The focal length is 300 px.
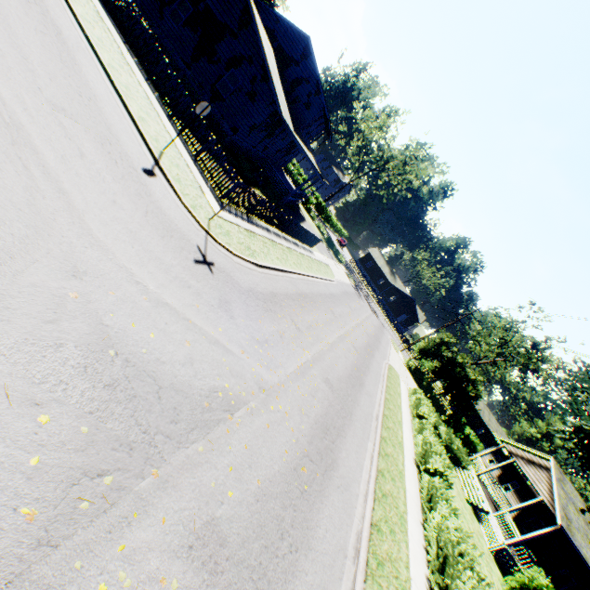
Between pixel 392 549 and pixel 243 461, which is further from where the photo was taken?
pixel 392 549

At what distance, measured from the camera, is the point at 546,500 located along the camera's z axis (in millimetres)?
19698

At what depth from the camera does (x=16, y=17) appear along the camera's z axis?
7753 mm

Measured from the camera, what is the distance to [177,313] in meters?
6.44

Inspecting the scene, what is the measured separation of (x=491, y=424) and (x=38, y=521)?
7954 centimetres

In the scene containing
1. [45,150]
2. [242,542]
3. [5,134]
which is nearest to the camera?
[242,542]

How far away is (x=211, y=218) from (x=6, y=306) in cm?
749

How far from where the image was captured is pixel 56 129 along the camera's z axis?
6.54 meters

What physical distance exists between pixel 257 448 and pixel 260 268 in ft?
25.8

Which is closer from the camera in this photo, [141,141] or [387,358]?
[141,141]

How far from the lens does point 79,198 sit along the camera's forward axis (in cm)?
592

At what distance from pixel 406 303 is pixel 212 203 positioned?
200ft

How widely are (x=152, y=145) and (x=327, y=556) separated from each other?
1260cm

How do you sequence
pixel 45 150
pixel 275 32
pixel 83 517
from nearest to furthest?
pixel 83 517 → pixel 45 150 → pixel 275 32

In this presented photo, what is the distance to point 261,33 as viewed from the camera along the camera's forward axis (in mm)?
18889

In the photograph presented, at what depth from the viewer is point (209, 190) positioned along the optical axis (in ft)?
41.2

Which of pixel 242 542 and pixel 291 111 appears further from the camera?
pixel 291 111

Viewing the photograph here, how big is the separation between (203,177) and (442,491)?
1751 cm

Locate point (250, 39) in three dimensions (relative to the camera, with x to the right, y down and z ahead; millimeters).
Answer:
(-2812, -16172, 18780)

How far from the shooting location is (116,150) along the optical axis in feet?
26.9

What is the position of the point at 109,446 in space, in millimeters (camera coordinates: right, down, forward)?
(-2401, 1958, 3847)

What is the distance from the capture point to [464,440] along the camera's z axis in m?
37.5

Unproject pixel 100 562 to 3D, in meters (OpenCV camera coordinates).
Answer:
(-2.05, 2.83, 3.15)
